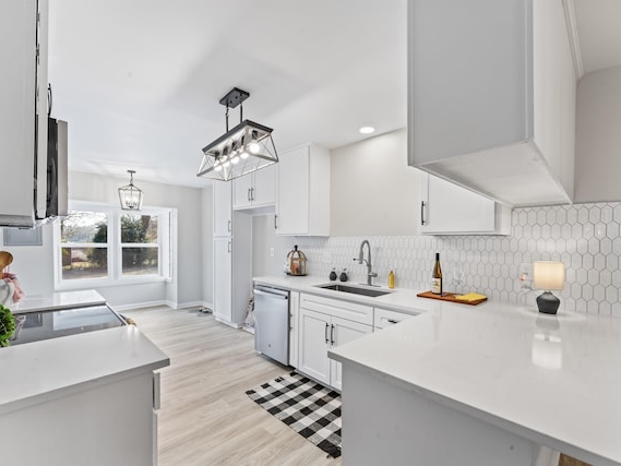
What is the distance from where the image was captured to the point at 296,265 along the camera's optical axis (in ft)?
11.7

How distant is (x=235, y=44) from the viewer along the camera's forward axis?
1.61m

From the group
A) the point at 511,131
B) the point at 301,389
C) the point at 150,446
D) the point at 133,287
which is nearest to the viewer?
the point at 511,131

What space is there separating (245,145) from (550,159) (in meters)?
1.64

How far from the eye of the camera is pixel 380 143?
298 centimetres

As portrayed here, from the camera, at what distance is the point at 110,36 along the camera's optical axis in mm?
1549

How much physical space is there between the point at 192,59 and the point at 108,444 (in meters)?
1.91

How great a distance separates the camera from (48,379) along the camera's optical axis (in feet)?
3.30

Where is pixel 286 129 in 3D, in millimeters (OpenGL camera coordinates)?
(-231, 1001, -2843)

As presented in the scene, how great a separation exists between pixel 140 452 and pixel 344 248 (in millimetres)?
2457

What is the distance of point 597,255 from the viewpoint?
1.77 m

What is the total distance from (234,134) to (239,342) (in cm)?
283

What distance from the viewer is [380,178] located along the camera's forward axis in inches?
117

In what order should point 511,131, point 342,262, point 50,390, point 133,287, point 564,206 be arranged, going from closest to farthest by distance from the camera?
point 511,131, point 50,390, point 564,206, point 342,262, point 133,287

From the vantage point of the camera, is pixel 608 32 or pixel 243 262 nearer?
pixel 608 32

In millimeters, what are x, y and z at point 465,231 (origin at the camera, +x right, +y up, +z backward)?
(1095, 8, -2084)

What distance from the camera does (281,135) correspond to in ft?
9.94

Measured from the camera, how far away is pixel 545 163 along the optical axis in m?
0.92

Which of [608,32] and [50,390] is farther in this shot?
[608,32]

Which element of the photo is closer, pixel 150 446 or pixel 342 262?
pixel 150 446

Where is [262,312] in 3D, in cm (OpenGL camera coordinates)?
(-53, -88, -328)

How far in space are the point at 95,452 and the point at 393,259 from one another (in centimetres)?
240

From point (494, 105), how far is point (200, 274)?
5964mm
